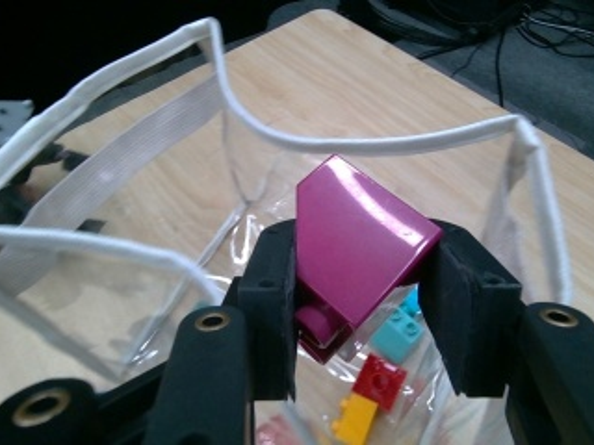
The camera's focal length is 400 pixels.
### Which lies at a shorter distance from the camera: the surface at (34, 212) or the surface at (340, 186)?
surface at (340, 186)

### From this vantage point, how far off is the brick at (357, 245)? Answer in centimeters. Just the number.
9

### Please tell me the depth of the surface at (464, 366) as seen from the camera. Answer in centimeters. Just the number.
7

